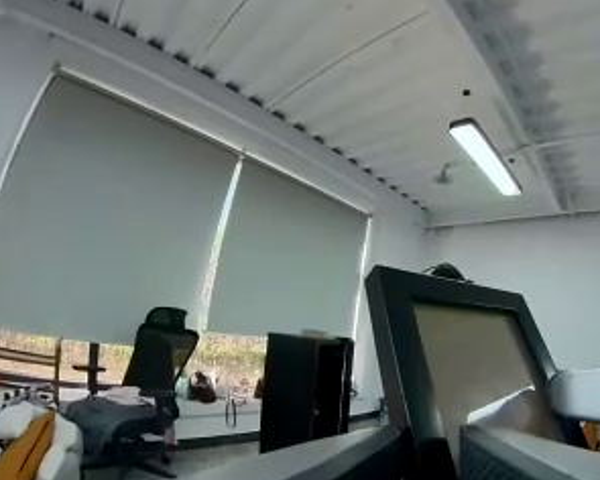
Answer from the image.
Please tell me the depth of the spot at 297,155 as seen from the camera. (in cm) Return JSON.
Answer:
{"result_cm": 348}
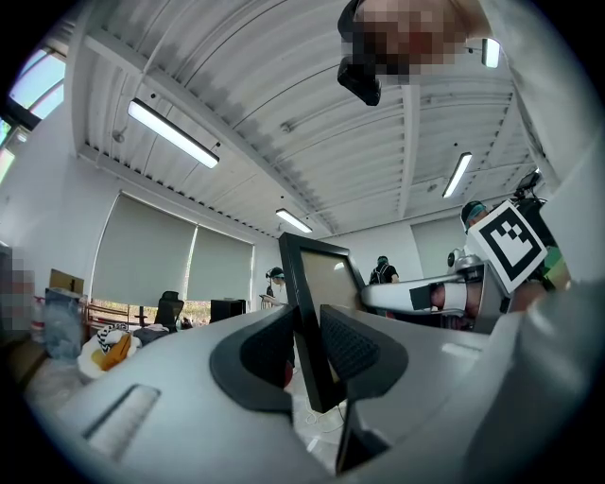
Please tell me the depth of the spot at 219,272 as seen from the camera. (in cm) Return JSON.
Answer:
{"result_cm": 325}
